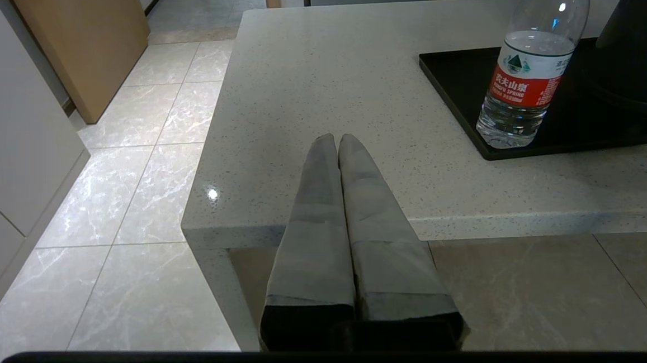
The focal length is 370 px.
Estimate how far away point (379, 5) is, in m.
0.838
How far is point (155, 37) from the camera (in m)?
2.960
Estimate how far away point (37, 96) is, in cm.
151.5
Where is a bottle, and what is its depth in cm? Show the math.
Location: (528, 73)
Edge pixels: (504, 38), (567, 65)
Apparent size = √((567 − 504)² + (65 − 38)²) = 69 px
Real size ≈ 6.8 cm
Distance = focal length × real size ÷ apparent size = 370 × 6.8 ÷ 69 = 36.5 cm
